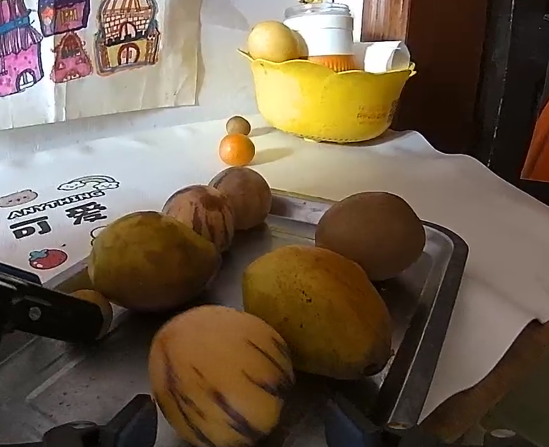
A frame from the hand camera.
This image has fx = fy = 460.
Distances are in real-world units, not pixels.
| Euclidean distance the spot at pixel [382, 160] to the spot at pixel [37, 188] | 0.354 metres |
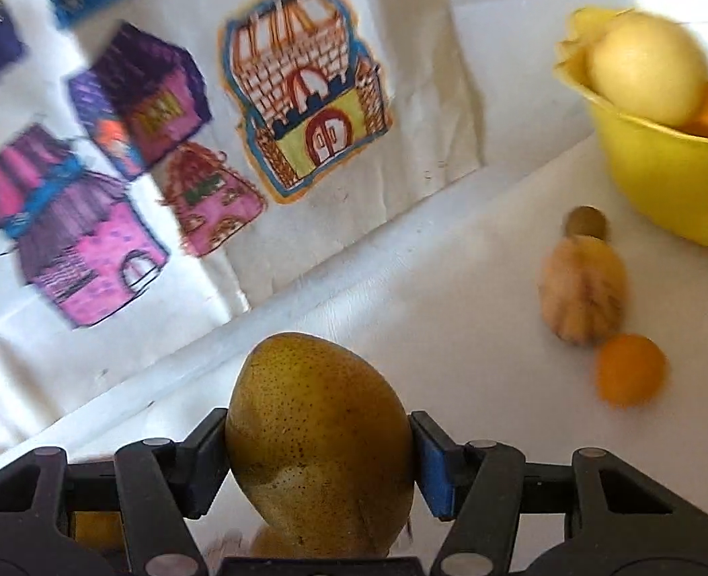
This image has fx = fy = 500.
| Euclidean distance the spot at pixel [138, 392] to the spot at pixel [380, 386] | 0.222 metres |
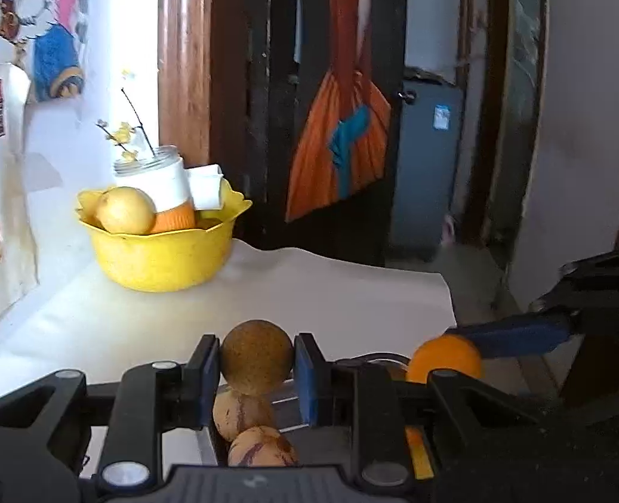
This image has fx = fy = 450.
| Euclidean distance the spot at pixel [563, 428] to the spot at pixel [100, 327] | 0.454 metres |
